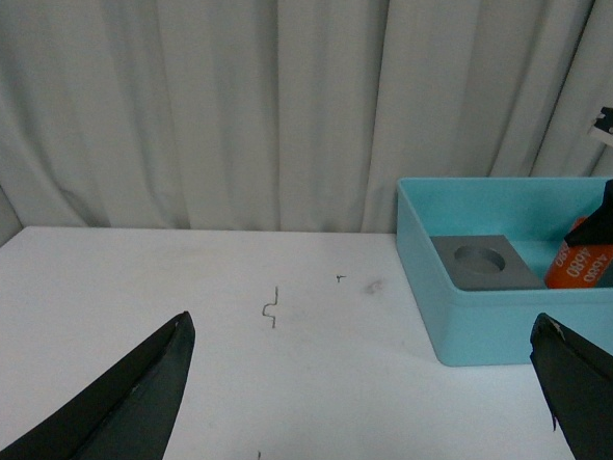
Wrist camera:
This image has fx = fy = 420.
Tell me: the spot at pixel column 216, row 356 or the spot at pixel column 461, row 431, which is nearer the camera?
spot at pixel column 461, row 431
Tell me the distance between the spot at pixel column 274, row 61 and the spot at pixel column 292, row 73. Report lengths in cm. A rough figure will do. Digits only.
3
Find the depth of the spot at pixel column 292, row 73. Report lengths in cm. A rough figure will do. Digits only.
47
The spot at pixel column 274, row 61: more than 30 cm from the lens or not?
yep
